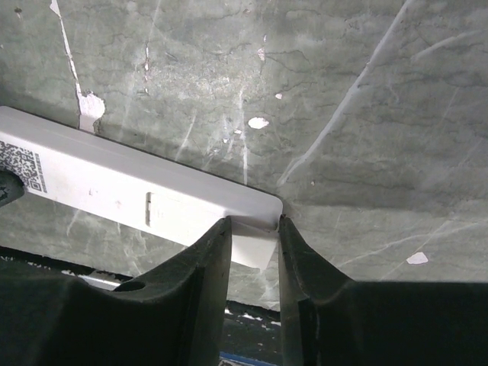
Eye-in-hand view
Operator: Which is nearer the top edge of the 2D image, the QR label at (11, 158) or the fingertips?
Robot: the QR label at (11, 158)
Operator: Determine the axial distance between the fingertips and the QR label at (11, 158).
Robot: 0.027 m
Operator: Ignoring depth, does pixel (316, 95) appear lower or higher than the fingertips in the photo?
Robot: higher
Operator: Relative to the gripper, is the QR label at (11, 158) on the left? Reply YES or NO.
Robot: YES
